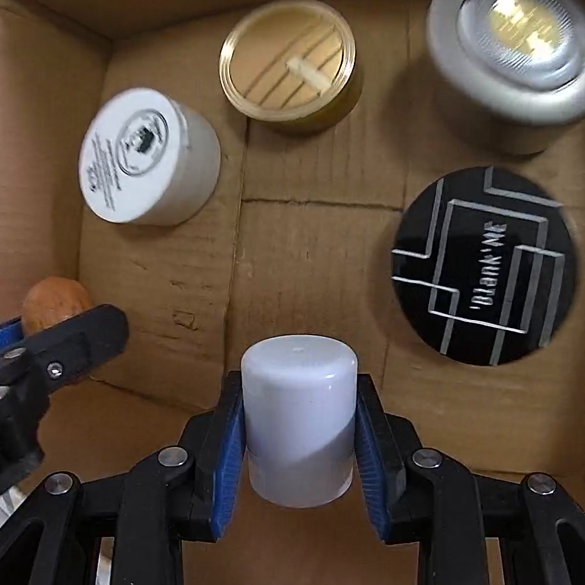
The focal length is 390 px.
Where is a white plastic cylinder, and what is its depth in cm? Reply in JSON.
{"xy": [299, 423], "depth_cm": 9.0}
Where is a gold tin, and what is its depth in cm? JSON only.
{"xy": [289, 60], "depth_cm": 14.1}
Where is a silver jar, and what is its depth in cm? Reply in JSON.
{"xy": [518, 60], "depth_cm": 8.8}
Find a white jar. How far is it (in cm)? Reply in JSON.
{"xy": [142, 166], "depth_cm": 15.4}
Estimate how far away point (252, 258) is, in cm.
18.4
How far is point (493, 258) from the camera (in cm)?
12.1
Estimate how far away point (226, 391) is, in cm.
10.6
